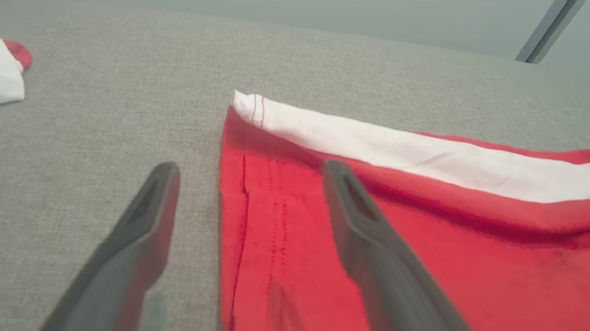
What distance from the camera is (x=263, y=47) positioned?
30.6 centimetres

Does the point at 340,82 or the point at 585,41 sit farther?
the point at 585,41

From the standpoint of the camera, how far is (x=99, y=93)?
214 millimetres

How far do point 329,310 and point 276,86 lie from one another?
161 millimetres

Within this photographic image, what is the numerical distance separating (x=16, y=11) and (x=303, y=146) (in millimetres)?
279

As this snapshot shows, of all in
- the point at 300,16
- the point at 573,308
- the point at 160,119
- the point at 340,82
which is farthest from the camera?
the point at 300,16

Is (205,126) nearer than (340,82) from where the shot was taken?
Yes

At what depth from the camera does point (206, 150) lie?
200 millimetres

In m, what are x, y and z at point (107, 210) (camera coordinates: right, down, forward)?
(-0.084, 0.021, 0.162)

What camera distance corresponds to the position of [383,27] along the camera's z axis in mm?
681

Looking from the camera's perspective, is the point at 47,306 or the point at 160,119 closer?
the point at 47,306

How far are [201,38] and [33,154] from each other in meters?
0.168

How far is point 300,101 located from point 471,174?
0.109 metres

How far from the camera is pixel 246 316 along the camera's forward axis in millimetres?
132

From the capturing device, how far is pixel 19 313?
0.421 ft

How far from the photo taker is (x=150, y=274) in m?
0.078

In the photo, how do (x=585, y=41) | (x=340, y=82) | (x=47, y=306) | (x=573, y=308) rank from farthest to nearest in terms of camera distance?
(x=585, y=41), (x=340, y=82), (x=573, y=308), (x=47, y=306)

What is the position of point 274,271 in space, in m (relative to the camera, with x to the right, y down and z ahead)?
(-0.008, 0.041, 0.149)

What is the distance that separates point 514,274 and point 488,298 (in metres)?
0.024

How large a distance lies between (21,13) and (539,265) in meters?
0.390

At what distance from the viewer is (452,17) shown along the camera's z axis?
2.243 ft

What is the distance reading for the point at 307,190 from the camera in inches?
7.29

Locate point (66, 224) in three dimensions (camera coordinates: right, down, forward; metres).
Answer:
(-0.098, 0.026, 0.153)
